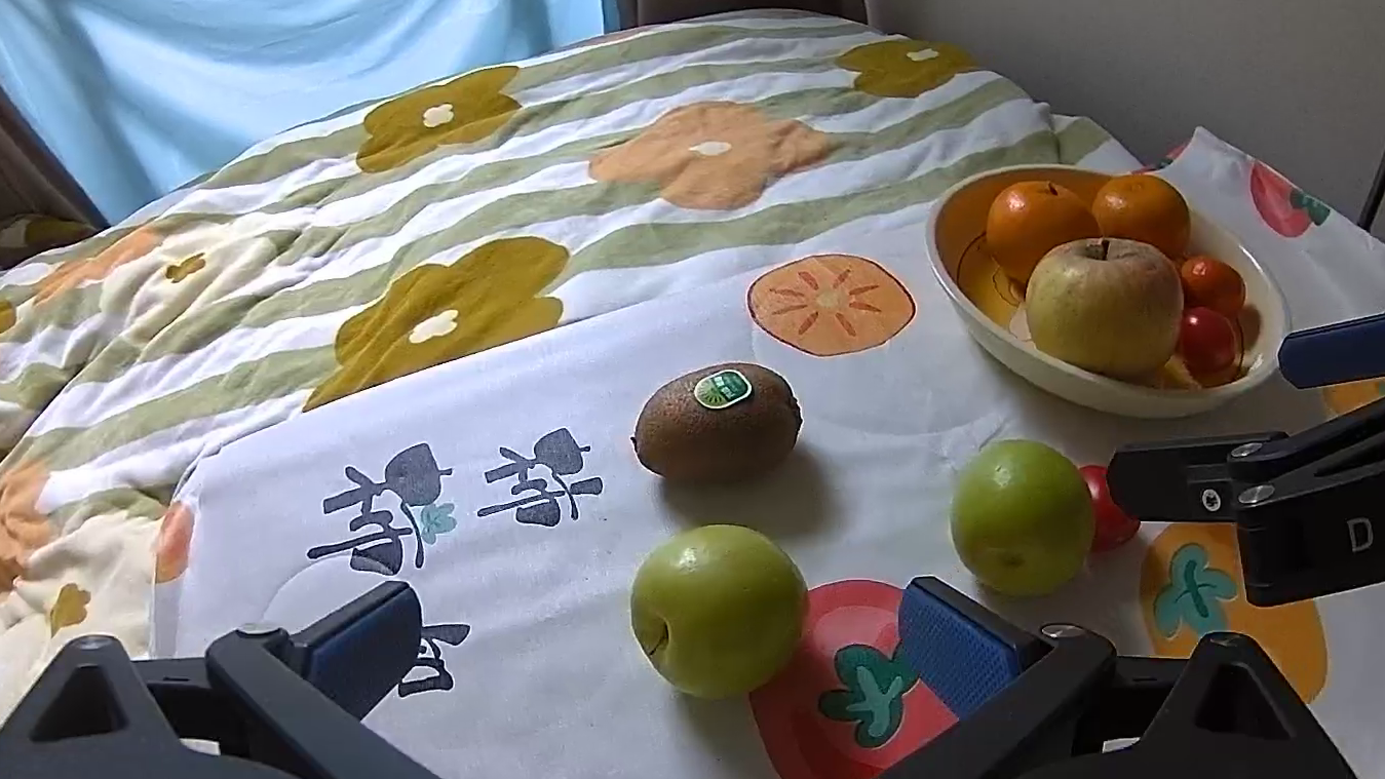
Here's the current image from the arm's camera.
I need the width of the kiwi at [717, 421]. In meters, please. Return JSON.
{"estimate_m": 0.046}
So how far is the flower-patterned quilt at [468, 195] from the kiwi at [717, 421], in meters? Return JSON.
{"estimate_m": 0.715}
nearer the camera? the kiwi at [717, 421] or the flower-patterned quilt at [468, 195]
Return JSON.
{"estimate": "kiwi"}
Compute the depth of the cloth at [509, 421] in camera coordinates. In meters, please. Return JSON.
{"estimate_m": 0.346}
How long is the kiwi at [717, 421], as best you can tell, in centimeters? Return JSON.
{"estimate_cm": 6.6}
